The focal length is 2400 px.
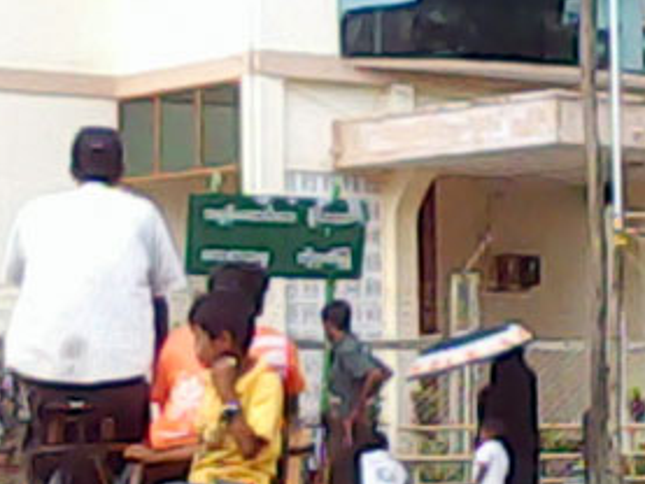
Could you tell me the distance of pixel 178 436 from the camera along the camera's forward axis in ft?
26.1

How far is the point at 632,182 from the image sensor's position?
945 inches

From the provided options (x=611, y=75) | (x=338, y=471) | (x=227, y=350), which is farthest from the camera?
(x=611, y=75)

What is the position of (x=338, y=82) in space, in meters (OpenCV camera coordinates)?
(0.15, -1.42, 21.39)

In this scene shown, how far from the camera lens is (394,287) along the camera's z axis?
21633mm

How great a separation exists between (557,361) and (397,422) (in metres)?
3.11

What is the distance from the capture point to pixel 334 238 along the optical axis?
49.5ft

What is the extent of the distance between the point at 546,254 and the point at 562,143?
5372mm

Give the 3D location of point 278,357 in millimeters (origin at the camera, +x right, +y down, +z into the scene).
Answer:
(-147, 383, 7984)

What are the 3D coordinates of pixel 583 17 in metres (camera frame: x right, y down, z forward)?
(1.66, -1.43, 15.36)

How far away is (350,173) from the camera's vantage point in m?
21.5

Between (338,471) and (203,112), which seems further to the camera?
(203,112)

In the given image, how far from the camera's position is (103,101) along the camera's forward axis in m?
22.3

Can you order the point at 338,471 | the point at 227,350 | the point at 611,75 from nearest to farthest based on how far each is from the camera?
the point at 227,350 < the point at 338,471 < the point at 611,75

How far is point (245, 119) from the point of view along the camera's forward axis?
2088cm

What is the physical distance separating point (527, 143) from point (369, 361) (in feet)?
18.4

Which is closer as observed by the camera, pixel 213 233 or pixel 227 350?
pixel 227 350

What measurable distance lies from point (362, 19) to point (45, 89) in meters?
2.99

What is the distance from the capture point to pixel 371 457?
557 inches

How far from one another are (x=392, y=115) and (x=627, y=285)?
13.9 ft

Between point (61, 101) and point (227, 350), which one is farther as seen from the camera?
point (61, 101)

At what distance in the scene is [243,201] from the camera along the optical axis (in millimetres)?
14799

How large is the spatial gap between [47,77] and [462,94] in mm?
3862
